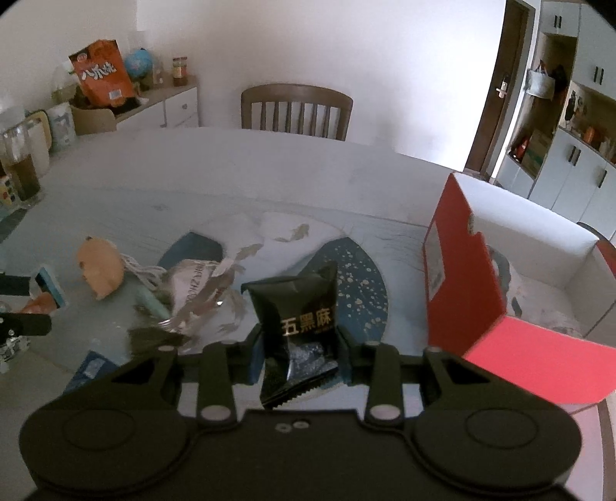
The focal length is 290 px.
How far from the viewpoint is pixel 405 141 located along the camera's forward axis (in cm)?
116.5

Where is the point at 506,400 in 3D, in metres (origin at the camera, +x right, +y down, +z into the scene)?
(0.049, 0.033, 0.050)

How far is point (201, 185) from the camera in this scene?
41.1 cm

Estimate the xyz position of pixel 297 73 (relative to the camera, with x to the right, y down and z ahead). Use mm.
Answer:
(-22, -803, 1017)

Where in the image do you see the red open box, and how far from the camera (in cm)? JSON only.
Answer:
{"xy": [501, 293], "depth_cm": 14.5}

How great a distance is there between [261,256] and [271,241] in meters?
0.026

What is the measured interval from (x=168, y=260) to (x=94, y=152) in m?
0.481

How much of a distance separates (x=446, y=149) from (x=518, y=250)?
106.3 centimetres

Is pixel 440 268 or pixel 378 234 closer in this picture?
pixel 440 268

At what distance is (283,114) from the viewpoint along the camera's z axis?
1102 mm

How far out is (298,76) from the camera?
1026mm

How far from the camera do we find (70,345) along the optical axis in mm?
198

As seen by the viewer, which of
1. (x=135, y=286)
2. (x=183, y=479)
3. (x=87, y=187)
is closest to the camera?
(x=183, y=479)

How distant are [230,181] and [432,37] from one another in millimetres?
1094

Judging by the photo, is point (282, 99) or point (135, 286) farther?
point (282, 99)

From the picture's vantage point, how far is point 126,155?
49.2 centimetres

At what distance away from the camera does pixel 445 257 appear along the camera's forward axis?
257 mm

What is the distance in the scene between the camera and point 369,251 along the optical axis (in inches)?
13.14
